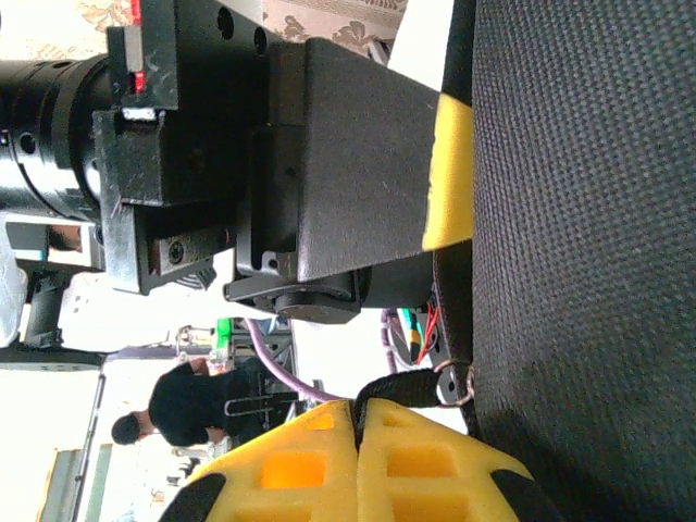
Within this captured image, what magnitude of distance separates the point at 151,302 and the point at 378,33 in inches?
15.76

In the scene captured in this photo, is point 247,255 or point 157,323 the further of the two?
point 157,323

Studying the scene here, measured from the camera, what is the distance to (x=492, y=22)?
0.274ft

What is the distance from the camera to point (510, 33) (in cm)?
7.8

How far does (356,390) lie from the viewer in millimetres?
514

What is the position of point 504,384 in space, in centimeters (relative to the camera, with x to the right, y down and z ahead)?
(2.9, 2.4, 8.1)

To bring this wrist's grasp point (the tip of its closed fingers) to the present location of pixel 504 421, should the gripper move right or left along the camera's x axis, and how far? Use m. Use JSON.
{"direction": "right", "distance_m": 0.028}

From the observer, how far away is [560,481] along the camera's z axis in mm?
72

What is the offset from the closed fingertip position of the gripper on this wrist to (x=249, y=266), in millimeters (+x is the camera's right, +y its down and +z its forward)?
(-30, -34, 27)

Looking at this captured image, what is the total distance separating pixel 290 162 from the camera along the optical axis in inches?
4.35

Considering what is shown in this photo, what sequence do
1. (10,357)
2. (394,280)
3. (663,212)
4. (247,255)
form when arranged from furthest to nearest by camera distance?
1. (10,357)
2. (394,280)
3. (247,255)
4. (663,212)

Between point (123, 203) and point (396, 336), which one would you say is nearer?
point (123, 203)

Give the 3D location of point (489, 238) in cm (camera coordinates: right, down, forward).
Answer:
(2.8, -0.4, 8.5)

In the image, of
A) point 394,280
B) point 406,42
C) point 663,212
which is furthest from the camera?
point 406,42

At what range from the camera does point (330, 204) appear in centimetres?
10.5

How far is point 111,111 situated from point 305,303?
0.180m

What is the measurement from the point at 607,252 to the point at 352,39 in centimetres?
51.2

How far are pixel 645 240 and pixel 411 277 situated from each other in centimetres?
24.0

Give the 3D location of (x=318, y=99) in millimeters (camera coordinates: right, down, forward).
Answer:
(-8, -38, 99)

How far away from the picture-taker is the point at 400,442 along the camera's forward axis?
72 millimetres

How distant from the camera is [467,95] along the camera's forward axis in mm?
100

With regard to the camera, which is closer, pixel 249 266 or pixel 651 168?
pixel 651 168

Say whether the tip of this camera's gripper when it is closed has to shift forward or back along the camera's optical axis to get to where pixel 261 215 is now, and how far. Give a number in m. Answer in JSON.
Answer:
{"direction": "forward", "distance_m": 0.024}

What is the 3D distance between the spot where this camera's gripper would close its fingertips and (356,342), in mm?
429

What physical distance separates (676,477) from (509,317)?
0.109 ft

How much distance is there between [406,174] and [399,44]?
38.2 cm

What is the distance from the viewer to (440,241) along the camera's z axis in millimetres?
102
